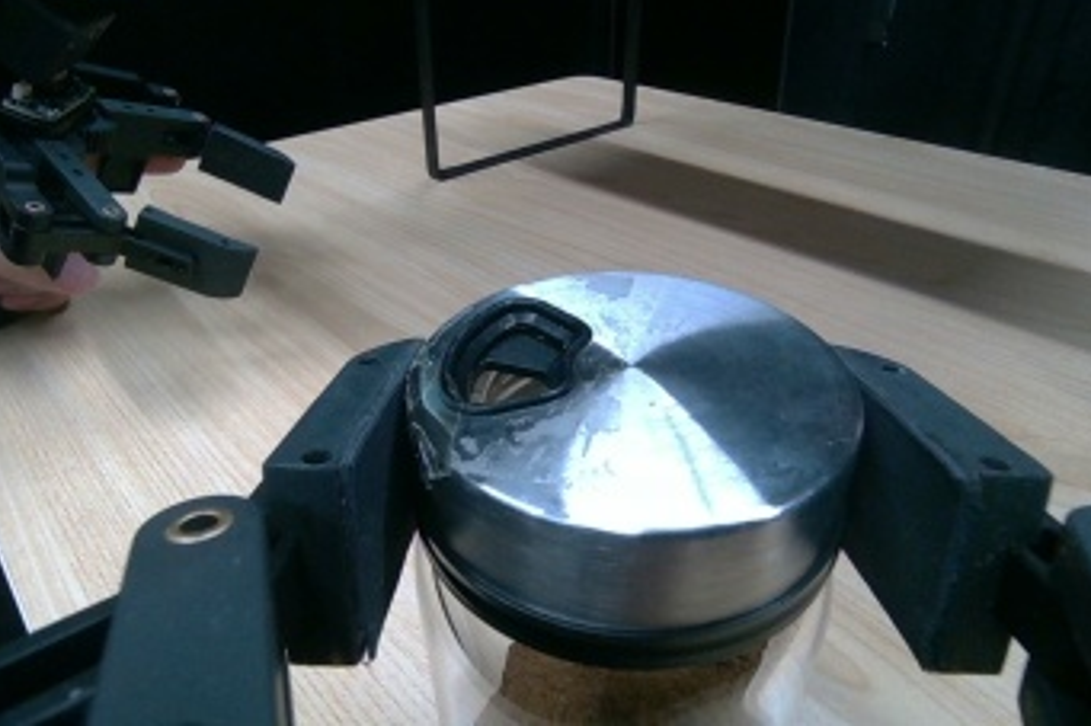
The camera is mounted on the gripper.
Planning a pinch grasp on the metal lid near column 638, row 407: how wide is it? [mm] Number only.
46
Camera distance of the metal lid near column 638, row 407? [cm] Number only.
7.9
